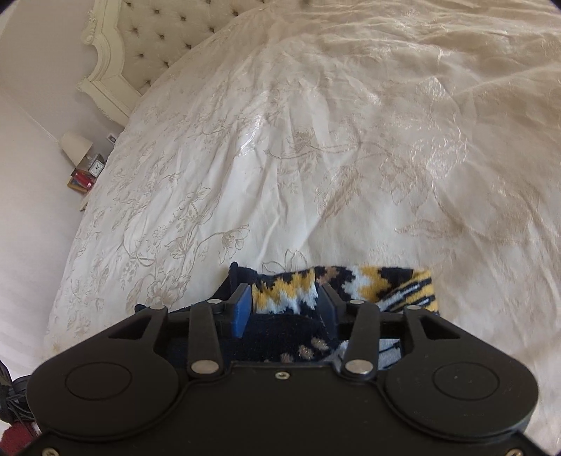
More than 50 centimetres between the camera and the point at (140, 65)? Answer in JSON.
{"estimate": true}

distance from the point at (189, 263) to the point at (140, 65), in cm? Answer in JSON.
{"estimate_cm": 142.4}

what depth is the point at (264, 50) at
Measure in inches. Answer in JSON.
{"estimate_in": 25.6}

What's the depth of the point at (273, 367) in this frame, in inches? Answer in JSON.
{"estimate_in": 2.3}

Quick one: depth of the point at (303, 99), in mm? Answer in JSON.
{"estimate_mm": 376}

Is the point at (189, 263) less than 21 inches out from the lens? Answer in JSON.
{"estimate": true}

